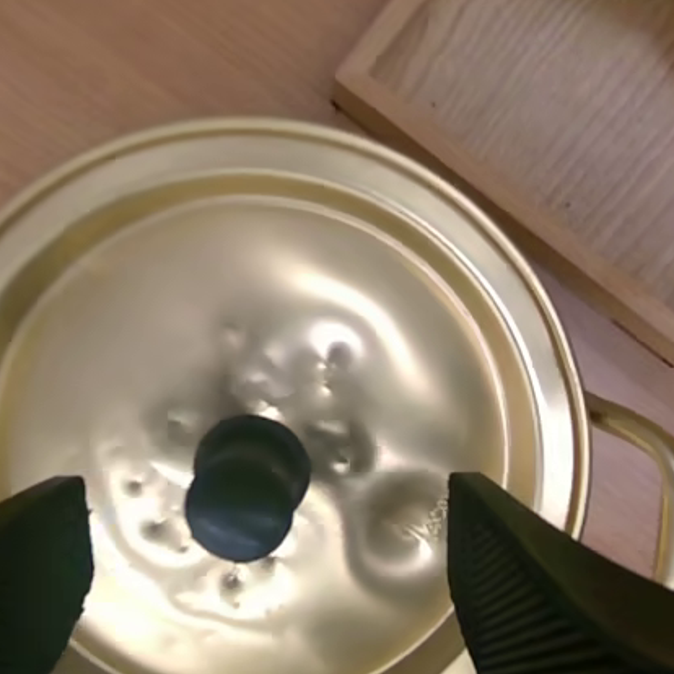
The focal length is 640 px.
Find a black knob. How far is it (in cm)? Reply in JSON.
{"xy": [246, 485], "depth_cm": 13.0}
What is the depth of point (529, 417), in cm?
16.2
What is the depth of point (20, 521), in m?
0.10
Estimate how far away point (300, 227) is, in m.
0.16
